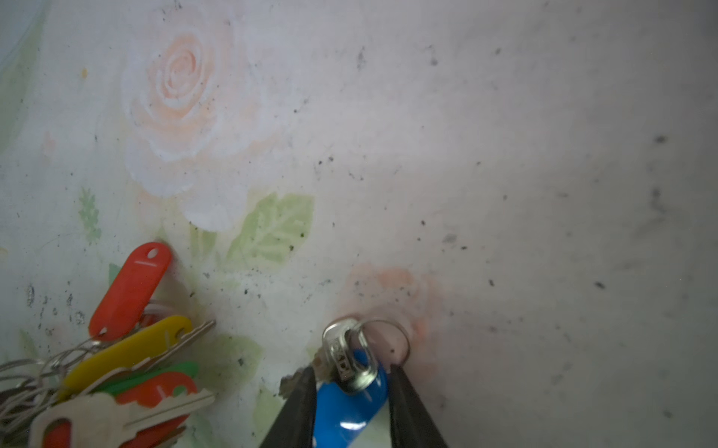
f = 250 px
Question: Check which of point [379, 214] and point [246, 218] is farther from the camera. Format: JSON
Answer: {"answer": "point [246, 218]"}

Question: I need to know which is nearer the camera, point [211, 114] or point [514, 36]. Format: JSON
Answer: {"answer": "point [514, 36]"}

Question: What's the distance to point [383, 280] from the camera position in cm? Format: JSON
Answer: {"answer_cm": 9.7}

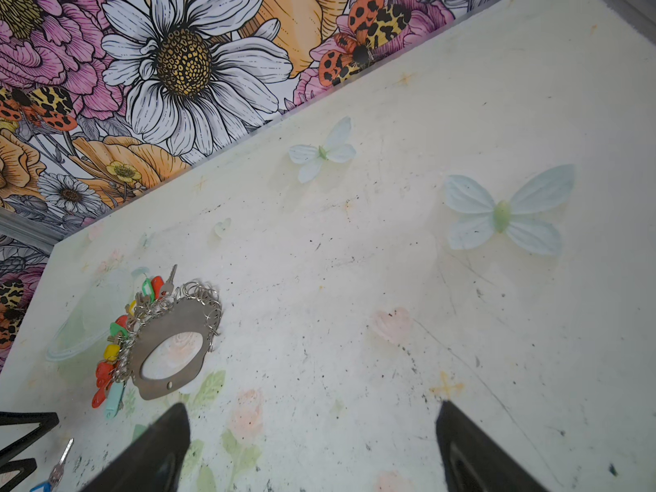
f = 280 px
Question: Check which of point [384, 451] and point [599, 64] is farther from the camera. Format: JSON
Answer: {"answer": "point [599, 64]"}

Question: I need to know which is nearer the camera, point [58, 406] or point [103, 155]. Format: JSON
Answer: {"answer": "point [58, 406]"}

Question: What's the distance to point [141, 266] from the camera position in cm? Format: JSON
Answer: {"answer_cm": 47.7}

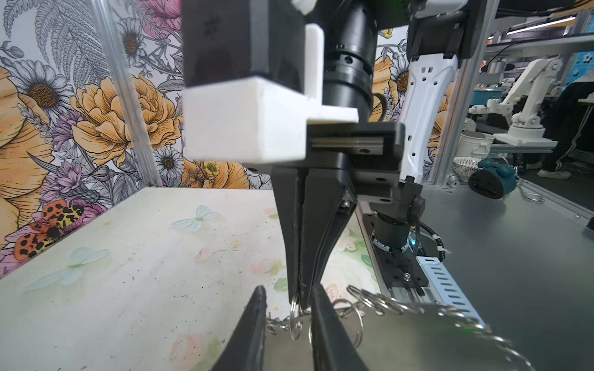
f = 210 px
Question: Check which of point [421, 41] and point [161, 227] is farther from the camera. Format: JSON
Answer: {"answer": "point [161, 227]"}

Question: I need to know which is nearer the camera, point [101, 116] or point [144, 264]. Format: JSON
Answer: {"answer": "point [144, 264]"}

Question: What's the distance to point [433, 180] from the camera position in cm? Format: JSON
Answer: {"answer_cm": 67.1}

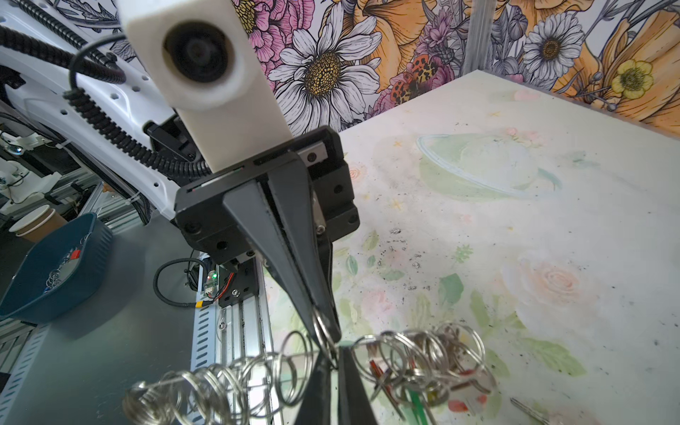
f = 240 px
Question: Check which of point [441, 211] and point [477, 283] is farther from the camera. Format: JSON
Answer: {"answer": "point [441, 211]"}

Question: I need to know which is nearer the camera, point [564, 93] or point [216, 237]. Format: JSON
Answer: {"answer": "point [216, 237]"}

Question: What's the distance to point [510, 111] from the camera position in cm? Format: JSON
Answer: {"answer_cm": 52.9}

